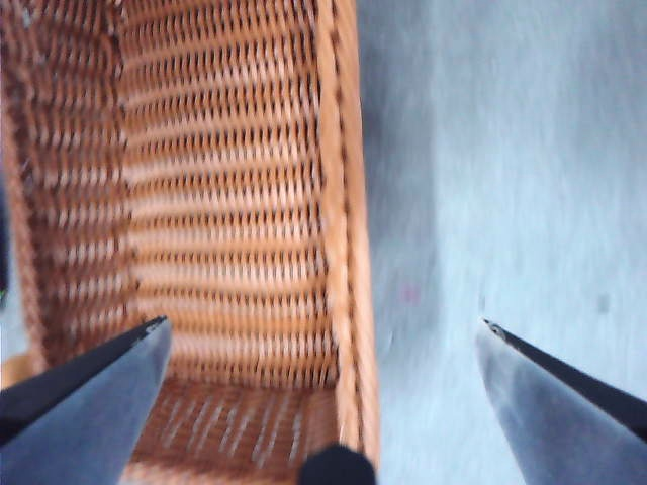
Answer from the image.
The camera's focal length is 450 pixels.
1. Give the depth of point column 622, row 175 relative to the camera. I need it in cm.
20.9 cm
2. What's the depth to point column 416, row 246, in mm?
241 mm
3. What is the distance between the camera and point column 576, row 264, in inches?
8.7 in
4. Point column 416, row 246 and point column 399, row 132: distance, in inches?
2.4 in
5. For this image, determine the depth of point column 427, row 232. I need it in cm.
23.8 cm
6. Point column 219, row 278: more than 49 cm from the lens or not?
no
